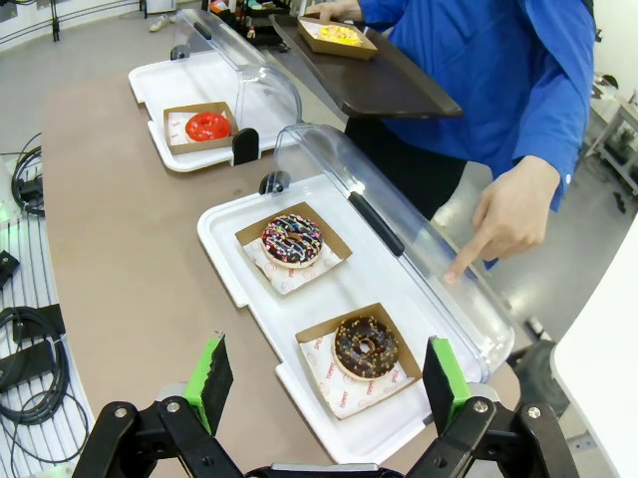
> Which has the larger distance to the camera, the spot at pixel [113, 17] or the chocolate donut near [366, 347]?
The spot at pixel [113, 17]
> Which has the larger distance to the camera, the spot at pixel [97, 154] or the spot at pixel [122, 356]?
The spot at pixel [97, 154]
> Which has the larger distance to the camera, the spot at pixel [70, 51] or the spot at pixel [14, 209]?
The spot at pixel [70, 51]
